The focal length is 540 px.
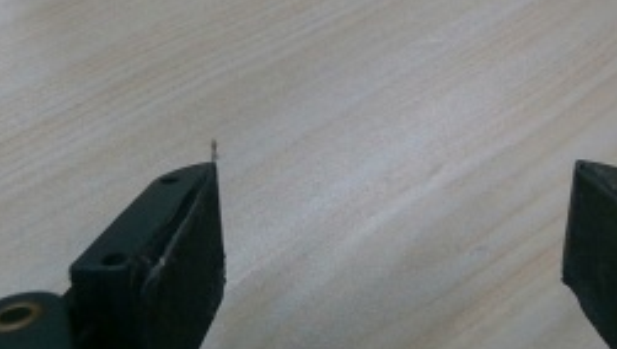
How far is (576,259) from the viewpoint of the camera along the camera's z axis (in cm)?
9.2

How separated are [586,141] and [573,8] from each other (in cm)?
5.1

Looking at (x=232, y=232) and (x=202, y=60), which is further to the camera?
(x=202, y=60)

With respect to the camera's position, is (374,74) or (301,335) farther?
(374,74)

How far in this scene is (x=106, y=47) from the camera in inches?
6.09

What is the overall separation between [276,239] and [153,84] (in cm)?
5.7

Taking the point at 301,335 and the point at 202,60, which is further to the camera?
the point at 202,60

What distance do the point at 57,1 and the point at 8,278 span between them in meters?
0.083

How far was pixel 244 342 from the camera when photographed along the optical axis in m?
0.119

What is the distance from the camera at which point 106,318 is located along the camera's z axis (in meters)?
0.066

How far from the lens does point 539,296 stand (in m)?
0.123

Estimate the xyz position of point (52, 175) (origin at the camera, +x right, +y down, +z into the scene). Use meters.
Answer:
(-0.062, 0.000, 0.137)

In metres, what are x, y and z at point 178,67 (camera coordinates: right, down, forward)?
(-0.036, -0.030, 0.152)

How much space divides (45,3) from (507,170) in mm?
141

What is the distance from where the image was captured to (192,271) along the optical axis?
0.265 feet

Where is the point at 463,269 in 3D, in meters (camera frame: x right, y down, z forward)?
(0.037, 0.023, 0.126)

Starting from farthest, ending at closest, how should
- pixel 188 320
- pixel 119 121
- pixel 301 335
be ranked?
pixel 119 121 > pixel 301 335 > pixel 188 320

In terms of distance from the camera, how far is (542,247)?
0.423 ft

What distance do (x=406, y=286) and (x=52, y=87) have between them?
107 mm

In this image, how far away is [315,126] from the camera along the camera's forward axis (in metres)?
0.144

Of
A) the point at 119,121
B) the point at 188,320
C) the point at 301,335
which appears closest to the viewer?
the point at 188,320

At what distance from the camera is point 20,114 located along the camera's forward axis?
0.145m

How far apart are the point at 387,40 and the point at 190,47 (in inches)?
2.26
